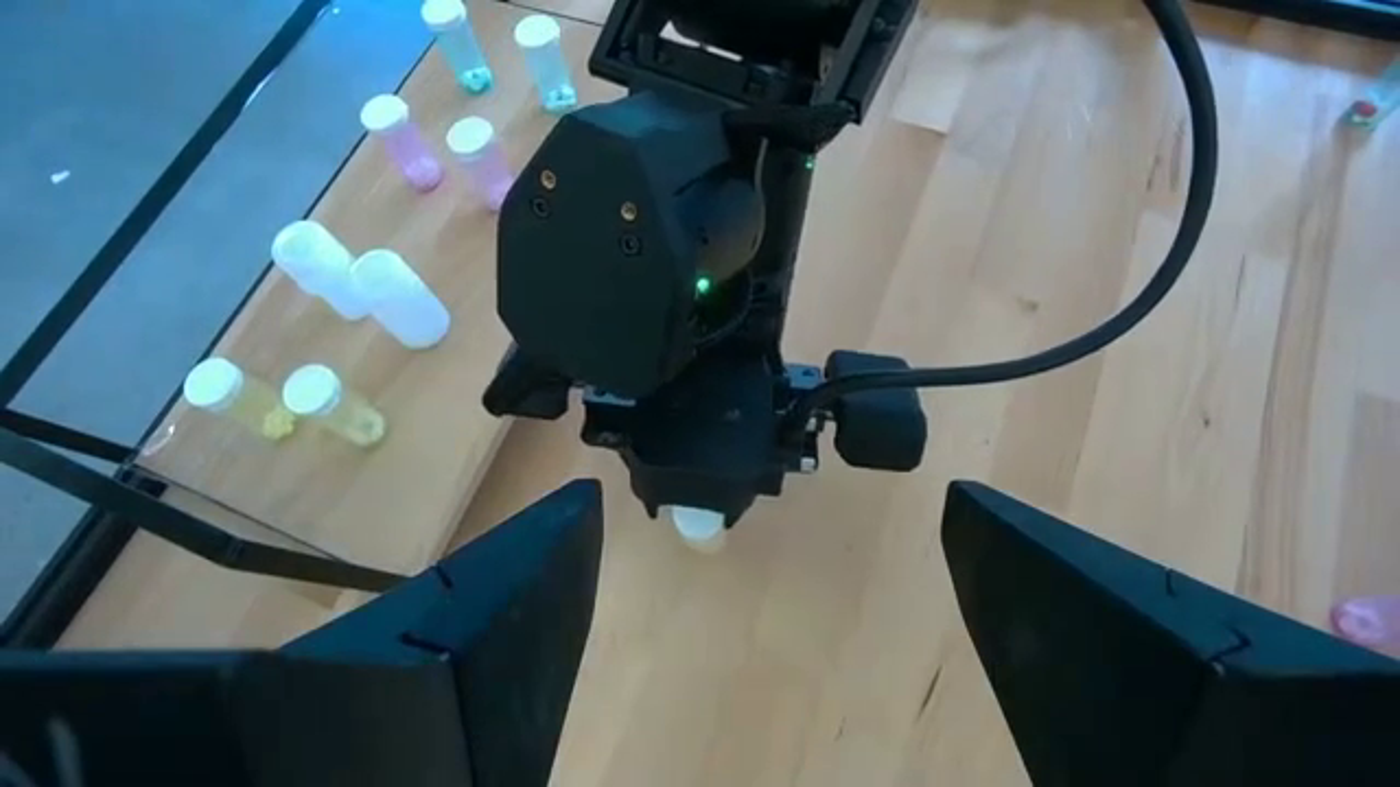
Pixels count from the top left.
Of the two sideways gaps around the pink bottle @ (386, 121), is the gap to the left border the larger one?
No.
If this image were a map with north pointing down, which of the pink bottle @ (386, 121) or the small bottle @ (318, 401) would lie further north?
The small bottle.
